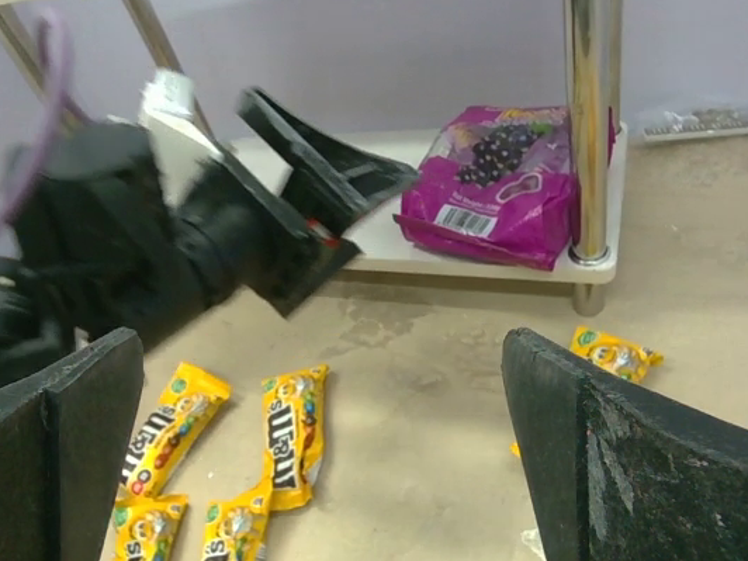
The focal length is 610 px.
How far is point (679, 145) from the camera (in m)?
0.62
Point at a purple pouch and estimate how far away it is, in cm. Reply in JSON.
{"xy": [489, 204], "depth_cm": 48.4}
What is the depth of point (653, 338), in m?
0.48
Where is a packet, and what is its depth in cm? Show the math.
Position in the image: (196, 394)
Opposite edges: (131, 493), (208, 374)
Span in the image = √((208 − 131)² + (493 − 374)²) = 142 px
Physical span ≈ 12.0 cm
Distance = focal length × physical span ÷ span in the image = 610 × 12.0 ÷ 142 = 51.5 cm
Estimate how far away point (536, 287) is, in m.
0.55
